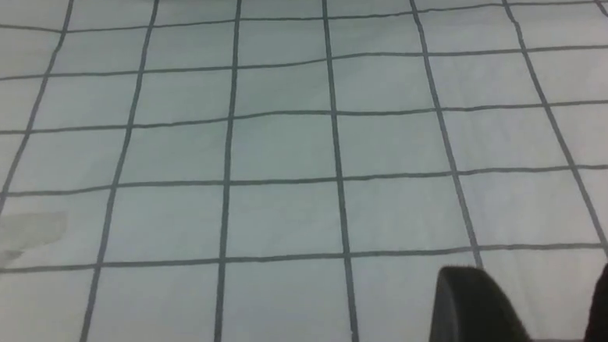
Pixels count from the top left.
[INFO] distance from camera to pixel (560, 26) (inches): 14
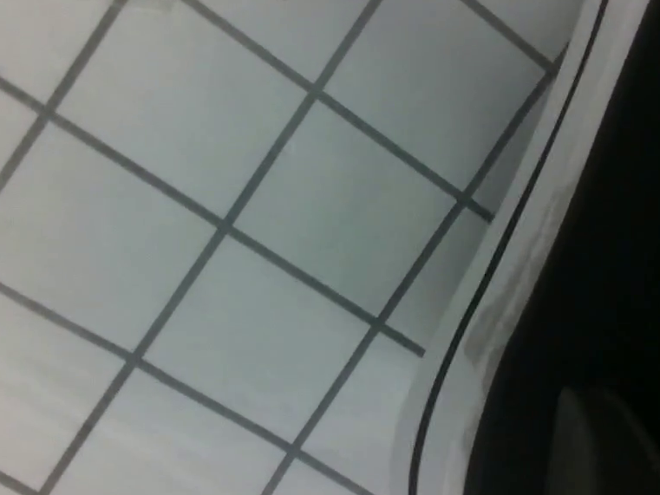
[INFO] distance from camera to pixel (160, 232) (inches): 7
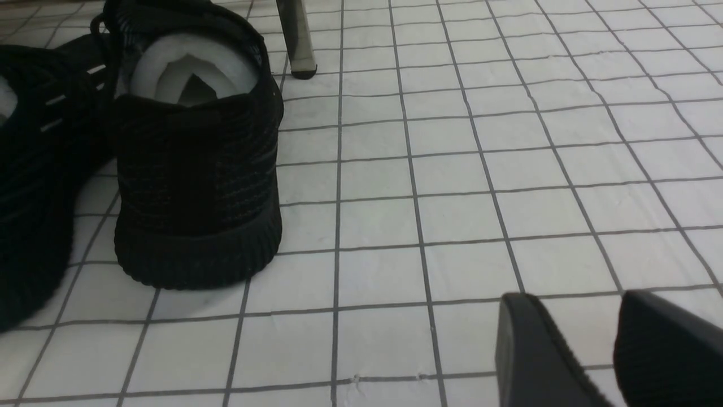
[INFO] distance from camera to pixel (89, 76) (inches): 15
